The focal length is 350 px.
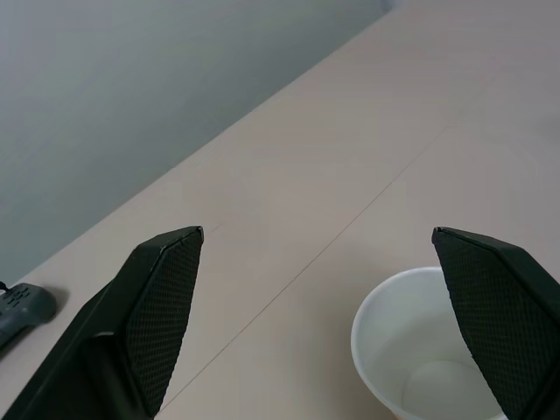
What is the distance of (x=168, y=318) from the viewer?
74mm

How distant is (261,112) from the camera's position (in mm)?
635

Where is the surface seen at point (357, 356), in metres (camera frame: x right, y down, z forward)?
(0.033, 0.063, 0.149)

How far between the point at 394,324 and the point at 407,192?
0.194m

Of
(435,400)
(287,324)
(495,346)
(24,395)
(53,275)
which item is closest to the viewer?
(24,395)

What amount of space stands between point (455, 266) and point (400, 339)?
0.122m

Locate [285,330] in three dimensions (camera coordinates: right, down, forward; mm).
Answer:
(4, 98, 284)

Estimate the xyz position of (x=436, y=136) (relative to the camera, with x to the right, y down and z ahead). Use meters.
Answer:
(0.179, -0.086, 0.394)

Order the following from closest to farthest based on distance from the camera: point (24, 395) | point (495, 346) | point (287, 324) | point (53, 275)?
1. point (24, 395)
2. point (495, 346)
3. point (287, 324)
4. point (53, 275)

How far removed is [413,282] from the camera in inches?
7.06

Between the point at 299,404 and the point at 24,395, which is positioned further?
the point at 299,404

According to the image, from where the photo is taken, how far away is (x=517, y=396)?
66 mm

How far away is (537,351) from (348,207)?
0.988 ft

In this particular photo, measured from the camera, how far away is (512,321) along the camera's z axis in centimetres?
6.7

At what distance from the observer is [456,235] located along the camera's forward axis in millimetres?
90

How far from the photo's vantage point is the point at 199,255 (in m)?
0.100

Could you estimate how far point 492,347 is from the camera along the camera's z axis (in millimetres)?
74

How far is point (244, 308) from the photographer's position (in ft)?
1.021

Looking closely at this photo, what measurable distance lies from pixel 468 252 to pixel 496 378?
0.091ft

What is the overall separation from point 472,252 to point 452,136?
346 mm

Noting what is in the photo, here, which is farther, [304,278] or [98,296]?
[304,278]

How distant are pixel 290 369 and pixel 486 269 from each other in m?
0.212

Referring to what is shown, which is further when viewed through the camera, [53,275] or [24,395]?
[53,275]
